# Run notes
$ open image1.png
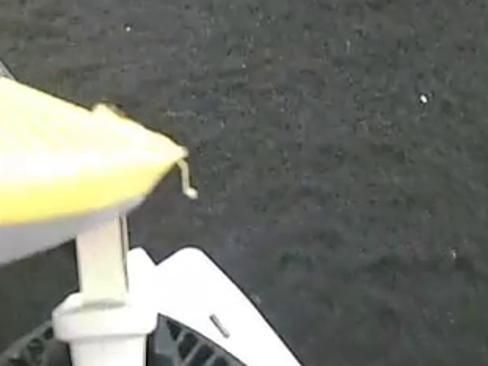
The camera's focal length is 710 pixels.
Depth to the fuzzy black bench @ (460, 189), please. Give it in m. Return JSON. {"answer_m": 0.190}
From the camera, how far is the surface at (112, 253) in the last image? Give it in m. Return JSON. {"answer_m": 0.106}
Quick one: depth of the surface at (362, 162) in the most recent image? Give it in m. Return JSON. {"answer_m": 0.188}
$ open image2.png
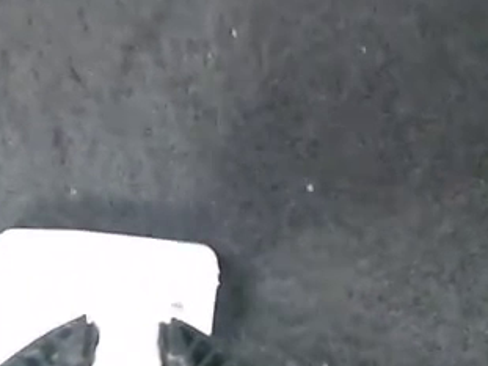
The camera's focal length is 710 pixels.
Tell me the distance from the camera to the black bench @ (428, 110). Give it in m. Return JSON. {"answer_m": 0.141}
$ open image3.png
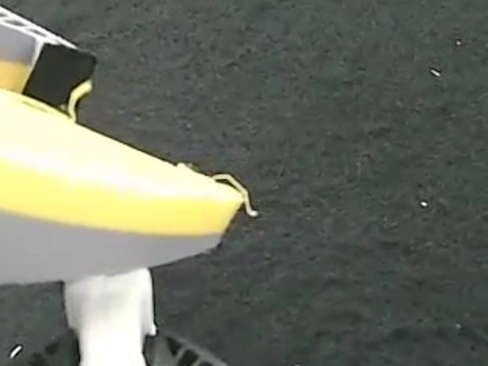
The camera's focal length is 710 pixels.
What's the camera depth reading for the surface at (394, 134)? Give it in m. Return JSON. {"answer_m": 0.265}
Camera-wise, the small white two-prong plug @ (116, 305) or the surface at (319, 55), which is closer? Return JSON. {"answer": "small white two-prong plug @ (116, 305)"}
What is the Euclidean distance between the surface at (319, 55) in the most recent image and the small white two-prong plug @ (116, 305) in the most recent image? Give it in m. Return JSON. {"answer_m": 0.190}
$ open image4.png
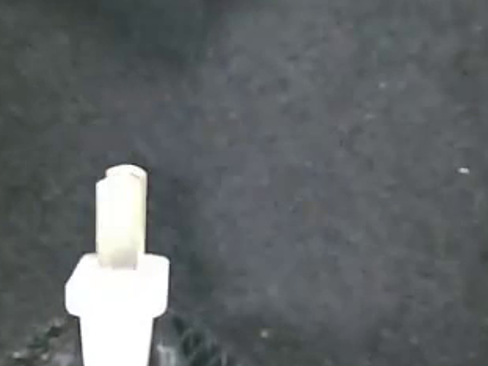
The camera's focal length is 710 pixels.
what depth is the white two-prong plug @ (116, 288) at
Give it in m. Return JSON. {"answer_m": 0.102}
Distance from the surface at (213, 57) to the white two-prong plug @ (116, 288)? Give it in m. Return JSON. {"answer_m": 0.038}
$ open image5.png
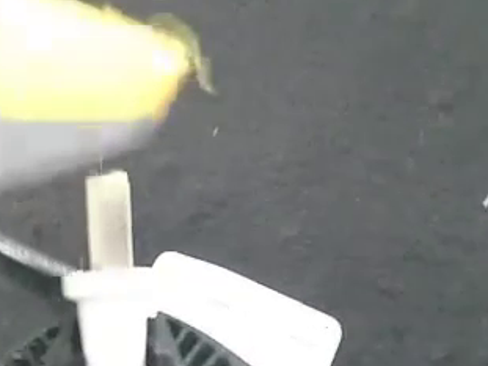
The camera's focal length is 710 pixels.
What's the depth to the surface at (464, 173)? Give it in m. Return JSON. {"answer_m": 0.216}
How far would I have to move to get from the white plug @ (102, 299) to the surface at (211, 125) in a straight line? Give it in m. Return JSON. {"answer_m": 0.099}
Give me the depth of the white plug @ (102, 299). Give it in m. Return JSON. {"answer_m": 0.121}
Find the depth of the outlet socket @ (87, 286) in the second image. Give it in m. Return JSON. {"answer_m": 0.137}
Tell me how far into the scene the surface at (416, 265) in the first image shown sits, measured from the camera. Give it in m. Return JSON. {"answer_m": 0.177}
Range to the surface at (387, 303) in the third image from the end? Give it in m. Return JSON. {"answer_m": 0.223}
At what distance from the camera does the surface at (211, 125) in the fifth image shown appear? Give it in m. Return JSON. {"answer_m": 0.211}
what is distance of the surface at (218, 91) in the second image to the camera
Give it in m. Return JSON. {"answer_m": 0.140}
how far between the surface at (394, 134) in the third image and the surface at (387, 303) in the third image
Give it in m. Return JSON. {"answer_m": 0.069}
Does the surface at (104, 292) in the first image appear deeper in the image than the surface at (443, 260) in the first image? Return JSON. {"answer": false}
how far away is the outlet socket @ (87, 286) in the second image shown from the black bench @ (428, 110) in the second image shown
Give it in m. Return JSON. {"answer_m": 0.074}
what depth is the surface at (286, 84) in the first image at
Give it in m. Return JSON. {"answer_m": 0.196}
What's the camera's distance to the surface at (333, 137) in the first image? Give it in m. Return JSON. {"answer_m": 0.190}
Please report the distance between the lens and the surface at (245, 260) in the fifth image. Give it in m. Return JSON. {"answer_m": 0.193}
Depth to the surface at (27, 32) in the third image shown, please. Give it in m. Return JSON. {"answer_m": 0.141}
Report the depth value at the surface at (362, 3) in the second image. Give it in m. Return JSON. {"answer_m": 0.135}
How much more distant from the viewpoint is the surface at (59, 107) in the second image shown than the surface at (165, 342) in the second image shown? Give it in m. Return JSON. {"answer_m": 0.020}
